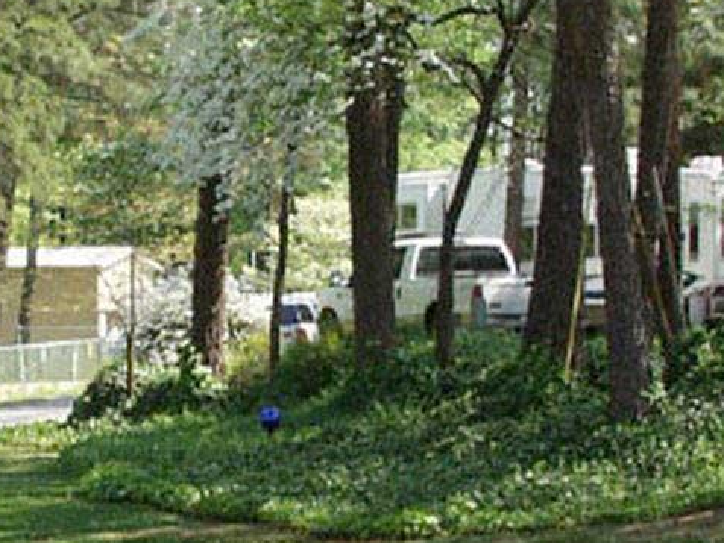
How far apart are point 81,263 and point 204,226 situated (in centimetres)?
4267

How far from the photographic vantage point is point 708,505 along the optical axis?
14.5 m

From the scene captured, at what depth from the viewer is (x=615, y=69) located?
17452 mm

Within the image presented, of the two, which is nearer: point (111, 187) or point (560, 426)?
point (560, 426)

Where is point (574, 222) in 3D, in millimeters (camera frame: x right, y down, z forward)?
(2124, -493, 20665)

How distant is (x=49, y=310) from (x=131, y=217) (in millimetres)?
36853

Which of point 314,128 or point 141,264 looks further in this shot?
point 141,264

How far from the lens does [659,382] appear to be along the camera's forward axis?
56.4 feet

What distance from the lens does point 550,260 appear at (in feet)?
68.4

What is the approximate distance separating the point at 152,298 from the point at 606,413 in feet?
78.6

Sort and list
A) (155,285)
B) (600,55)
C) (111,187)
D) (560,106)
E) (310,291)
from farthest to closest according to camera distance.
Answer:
(310,291) > (155,285) > (111,187) > (560,106) > (600,55)

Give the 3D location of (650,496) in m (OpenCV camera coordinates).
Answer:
(2.07, 1.62, 14.85)

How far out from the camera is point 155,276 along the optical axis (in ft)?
139

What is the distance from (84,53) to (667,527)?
39.1 meters

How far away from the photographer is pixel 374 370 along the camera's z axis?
22.4 metres

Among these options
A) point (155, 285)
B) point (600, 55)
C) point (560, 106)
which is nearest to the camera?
point (600, 55)

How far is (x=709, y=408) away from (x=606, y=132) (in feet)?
8.00

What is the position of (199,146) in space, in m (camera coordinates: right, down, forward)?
(-2.01, -1.55, 25.45)

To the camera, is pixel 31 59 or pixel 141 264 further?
pixel 31 59

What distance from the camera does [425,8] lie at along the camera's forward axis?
22.7m

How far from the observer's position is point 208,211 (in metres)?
28.7

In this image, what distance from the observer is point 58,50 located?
5130 centimetres

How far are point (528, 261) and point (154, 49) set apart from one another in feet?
30.3
